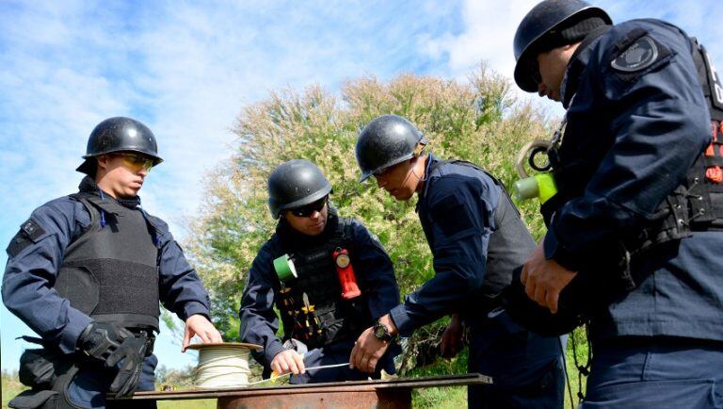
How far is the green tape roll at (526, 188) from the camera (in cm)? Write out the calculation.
Edge pixels: (513, 188), (538, 188)
Real size ≈ 10.6 cm
Apparent size = 538 - 513 = 25 px
Focal length ≈ 590 px
Depth = focal length * real size / apparent size = 590 * 10.6 / 25 = 250.2 cm
